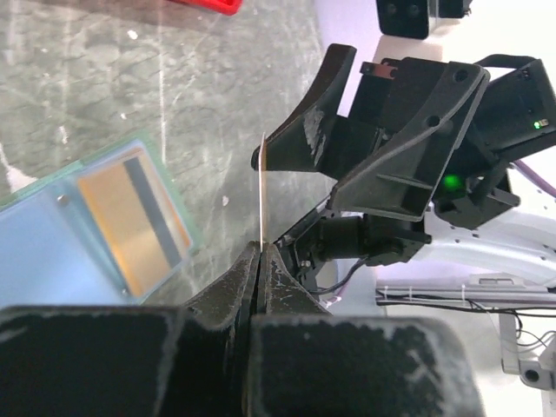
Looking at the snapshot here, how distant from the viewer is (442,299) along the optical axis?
731 millimetres

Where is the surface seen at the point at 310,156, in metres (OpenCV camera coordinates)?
(0.026, -0.042, 0.266)

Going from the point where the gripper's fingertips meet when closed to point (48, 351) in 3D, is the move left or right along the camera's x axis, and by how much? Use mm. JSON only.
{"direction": "left", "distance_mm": 23}

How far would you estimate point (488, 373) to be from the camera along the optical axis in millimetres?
887

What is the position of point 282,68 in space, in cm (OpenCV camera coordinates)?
(0.8, -20.4, 48.5)

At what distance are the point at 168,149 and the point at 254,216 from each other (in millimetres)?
132

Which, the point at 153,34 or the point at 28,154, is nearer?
the point at 28,154

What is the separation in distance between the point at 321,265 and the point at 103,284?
34.9cm

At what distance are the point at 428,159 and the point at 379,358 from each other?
0.203 metres

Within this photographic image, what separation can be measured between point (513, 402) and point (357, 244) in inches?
30.06

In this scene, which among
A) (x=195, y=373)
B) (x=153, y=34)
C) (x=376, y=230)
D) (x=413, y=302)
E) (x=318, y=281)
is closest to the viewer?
(x=195, y=373)

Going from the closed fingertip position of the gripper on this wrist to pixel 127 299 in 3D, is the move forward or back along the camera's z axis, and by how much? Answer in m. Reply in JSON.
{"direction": "forward", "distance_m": 0.074}

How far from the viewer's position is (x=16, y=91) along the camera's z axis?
186 millimetres

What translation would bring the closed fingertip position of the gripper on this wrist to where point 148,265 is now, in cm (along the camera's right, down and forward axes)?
(-9.1, 2.0, 8.9)

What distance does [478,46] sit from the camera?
59.2 cm

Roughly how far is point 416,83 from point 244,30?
0.256 m

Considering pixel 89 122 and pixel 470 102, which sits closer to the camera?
pixel 470 102

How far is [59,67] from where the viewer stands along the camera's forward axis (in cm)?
20.7

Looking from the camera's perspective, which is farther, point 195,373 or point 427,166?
point 427,166

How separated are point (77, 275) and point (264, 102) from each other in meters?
0.306

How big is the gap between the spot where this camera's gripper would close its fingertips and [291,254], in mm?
294

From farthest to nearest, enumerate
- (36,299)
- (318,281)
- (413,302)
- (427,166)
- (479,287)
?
(413,302)
(479,287)
(318,281)
(427,166)
(36,299)

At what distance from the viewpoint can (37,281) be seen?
0.602 feet

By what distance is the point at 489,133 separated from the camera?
26.6 centimetres

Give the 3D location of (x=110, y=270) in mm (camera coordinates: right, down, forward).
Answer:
(-106, 38, 215)

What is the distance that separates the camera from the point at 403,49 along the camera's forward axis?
0.814ft

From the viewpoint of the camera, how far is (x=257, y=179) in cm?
39.4
